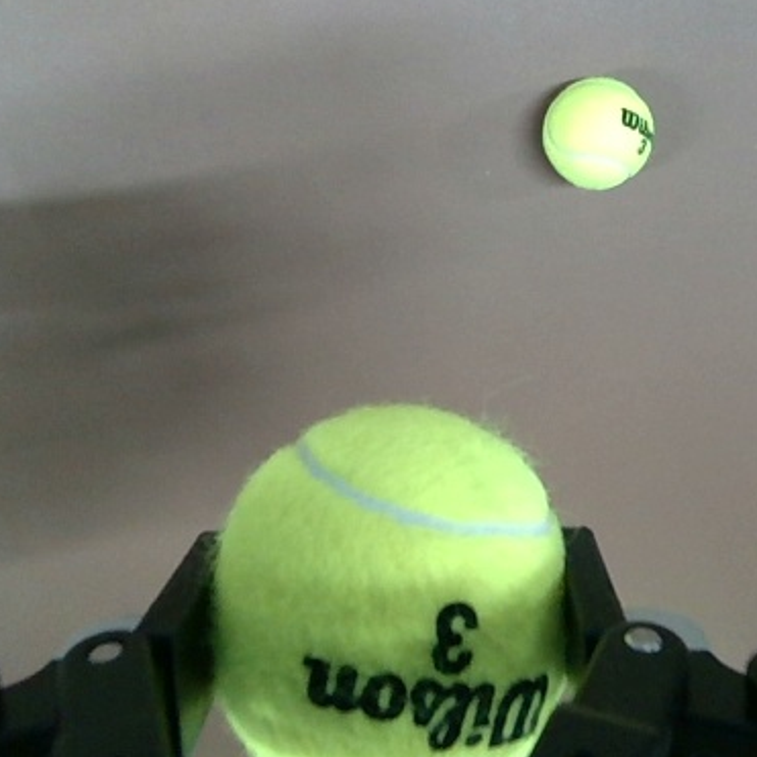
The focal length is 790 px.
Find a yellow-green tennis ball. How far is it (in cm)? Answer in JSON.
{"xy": [390, 553], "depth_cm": 11.6}
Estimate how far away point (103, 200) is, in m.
0.53
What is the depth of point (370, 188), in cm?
53.3
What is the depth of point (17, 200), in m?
0.53
